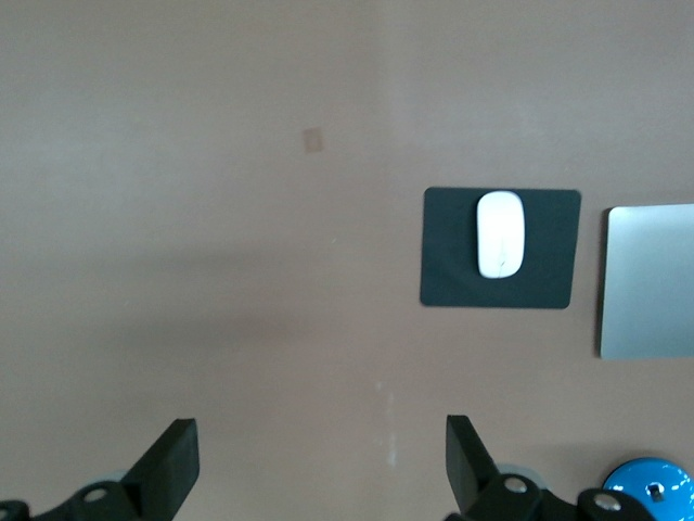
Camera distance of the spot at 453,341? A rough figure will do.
about 588mm
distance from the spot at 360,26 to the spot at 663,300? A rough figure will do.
about 535mm
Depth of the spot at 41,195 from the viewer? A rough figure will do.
about 560mm
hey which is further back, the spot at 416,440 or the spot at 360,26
the spot at 416,440
